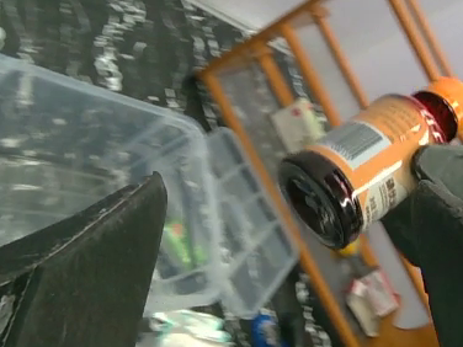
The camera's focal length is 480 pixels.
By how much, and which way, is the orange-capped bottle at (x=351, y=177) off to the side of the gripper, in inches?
Estimate: 1.0 in to the right.
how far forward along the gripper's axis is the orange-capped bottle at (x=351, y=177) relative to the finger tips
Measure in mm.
About 22 mm, forward only.
